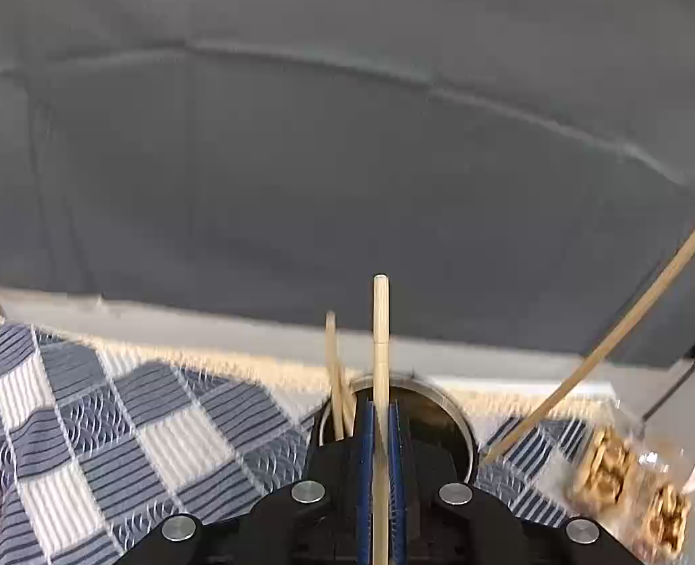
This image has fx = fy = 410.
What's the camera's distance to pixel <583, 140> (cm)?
34.3 centimeters.
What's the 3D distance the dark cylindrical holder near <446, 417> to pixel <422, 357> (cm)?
25.4 centimeters.
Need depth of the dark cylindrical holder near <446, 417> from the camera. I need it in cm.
26.3 centimeters.
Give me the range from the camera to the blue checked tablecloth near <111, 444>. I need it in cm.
34.0 centimeters.
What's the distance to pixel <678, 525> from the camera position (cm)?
31.4 centimeters.
